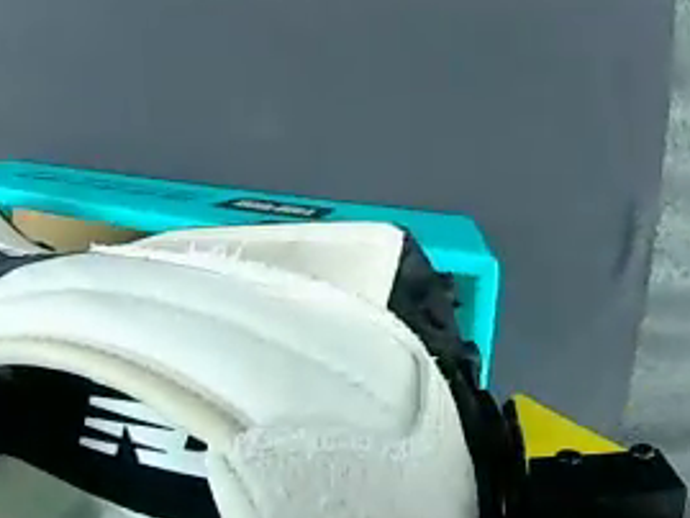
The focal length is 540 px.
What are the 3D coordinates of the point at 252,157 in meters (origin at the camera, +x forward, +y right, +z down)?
(0.348, -0.062, -0.064)

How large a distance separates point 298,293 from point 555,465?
54mm

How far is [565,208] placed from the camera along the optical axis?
1.053 feet

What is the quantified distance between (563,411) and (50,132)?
0.431 metres

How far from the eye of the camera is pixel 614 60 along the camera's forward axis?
0.299 m

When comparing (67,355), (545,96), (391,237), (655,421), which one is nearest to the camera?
(67,355)

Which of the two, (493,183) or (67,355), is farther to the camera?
(493,183)

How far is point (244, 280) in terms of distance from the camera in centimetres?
8.9

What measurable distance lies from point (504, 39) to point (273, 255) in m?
0.257

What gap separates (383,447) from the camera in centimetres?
7.3

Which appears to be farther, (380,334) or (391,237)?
(391,237)

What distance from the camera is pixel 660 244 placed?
0.318m

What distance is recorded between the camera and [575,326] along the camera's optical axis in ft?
1.094

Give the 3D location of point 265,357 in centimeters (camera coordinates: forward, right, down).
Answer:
(7.8, -1.2, 1.4)

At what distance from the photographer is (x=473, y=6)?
30.8cm

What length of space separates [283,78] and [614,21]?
220 mm

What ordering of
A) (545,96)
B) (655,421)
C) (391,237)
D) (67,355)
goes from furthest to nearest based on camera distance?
1. (655,421)
2. (545,96)
3. (391,237)
4. (67,355)

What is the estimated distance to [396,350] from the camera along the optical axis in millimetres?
86

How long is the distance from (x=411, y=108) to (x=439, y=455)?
0.915 feet

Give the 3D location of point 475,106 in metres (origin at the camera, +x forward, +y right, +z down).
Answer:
(0.319, 0.080, -0.094)

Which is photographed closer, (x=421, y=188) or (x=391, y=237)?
(x=391, y=237)

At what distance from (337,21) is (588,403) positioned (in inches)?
12.17

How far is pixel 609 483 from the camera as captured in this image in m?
0.079
